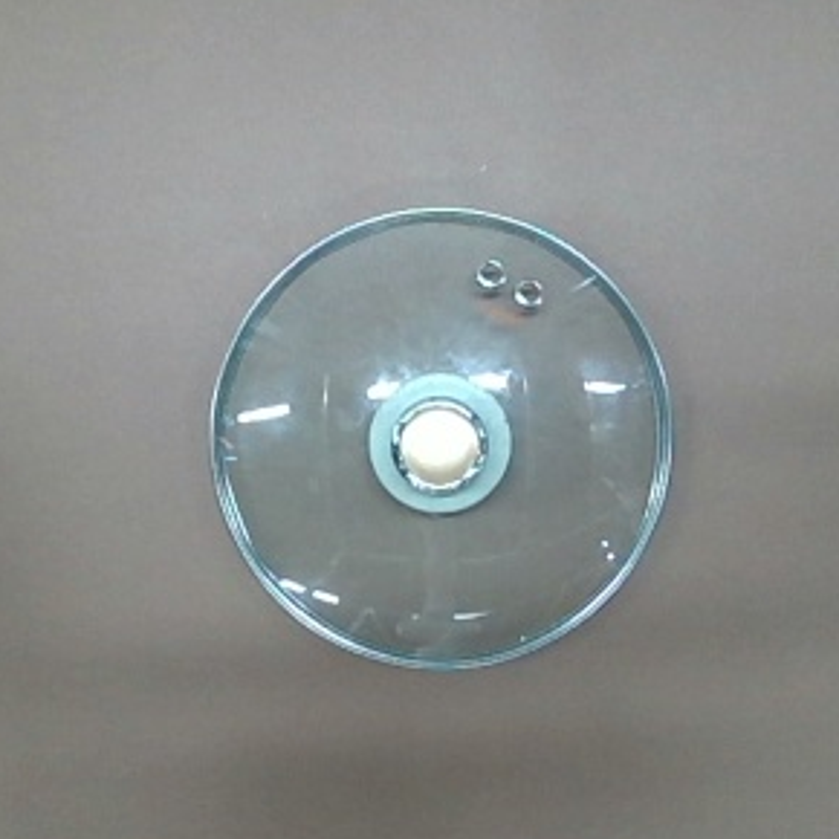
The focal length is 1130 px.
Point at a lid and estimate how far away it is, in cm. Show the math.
Location: (441, 409)
Edge pixels: (212, 438), (669, 438)
Size in pixels = 669 − 212 = 457 px
Actual size ≈ 23.8 cm
Distance from the camera = focal length × actual size / size in pixels = 1130 × 23.8 / 457 = 58.8 cm
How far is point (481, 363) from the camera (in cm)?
58.3
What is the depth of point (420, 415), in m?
0.55
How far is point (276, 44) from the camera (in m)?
0.58
